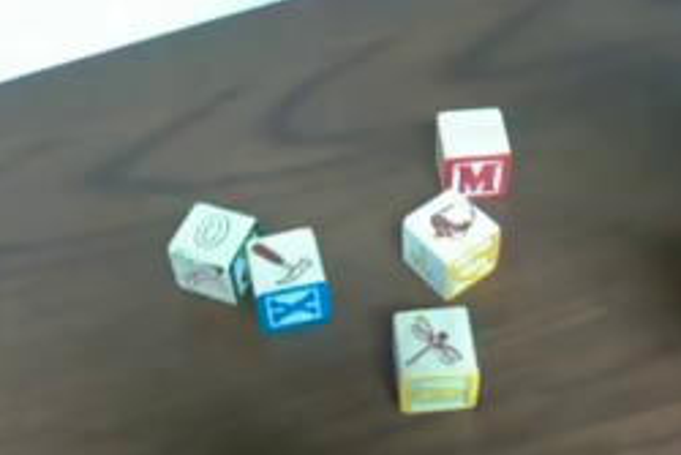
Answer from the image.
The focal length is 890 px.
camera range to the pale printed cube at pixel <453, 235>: 37 centimetres.
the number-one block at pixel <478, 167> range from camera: 40 centimetres.
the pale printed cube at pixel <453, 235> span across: 4 centimetres.
